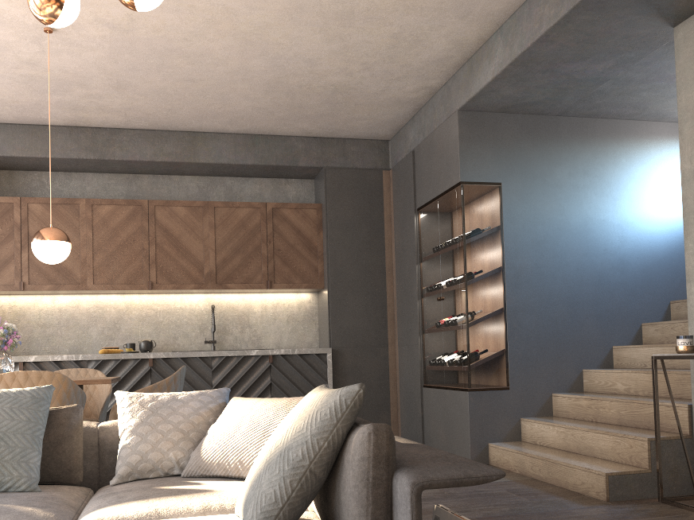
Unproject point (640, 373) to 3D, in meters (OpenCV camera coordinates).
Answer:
(2.06, 0.80, 4.90)

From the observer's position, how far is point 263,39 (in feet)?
16.4

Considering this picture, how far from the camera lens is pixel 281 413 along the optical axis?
2811mm

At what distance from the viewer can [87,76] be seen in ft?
18.1

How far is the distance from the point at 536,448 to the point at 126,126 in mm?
4579

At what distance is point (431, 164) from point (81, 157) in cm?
319

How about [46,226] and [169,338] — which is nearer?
[46,226]

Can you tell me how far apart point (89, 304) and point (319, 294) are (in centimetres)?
228

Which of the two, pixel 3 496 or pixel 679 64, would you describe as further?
pixel 679 64

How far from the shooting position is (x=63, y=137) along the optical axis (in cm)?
654

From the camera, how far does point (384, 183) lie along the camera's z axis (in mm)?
7215

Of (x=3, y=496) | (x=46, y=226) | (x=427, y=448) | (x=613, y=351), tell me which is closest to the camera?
(x=427, y=448)

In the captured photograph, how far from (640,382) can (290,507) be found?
152 inches

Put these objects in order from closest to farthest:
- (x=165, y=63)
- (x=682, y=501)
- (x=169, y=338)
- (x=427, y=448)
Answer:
1. (x=427, y=448)
2. (x=682, y=501)
3. (x=165, y=63)
4. (x=169, y=338)

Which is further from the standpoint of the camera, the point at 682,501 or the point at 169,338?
the point at 169,338

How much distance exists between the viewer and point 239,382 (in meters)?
6.52

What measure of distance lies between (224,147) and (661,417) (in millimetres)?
4555

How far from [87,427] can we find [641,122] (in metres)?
5.03

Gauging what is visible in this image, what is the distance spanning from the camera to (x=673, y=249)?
594 cm

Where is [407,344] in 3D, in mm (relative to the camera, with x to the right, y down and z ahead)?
(573, 808, 6661)

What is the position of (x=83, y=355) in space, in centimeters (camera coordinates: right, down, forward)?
(-236, 85, 620)

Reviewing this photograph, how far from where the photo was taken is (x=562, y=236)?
570 cm

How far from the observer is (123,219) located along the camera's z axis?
6.70m
